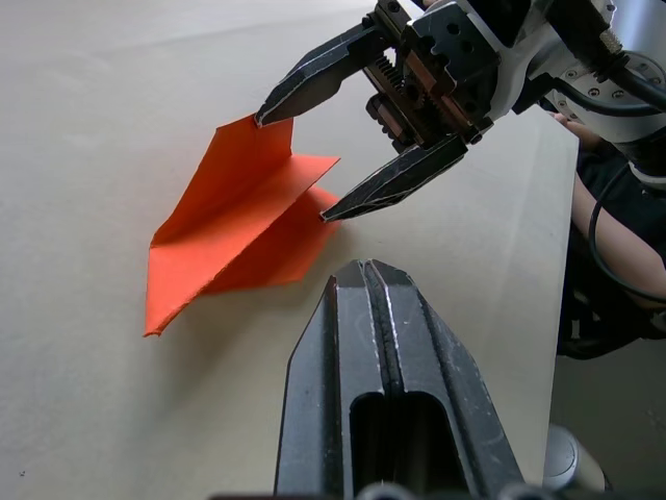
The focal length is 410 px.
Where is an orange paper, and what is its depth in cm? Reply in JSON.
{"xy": [244, 228], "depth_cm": 19.4}
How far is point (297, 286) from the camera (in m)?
0.219
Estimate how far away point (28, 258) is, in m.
0.172
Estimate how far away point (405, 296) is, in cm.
7.5
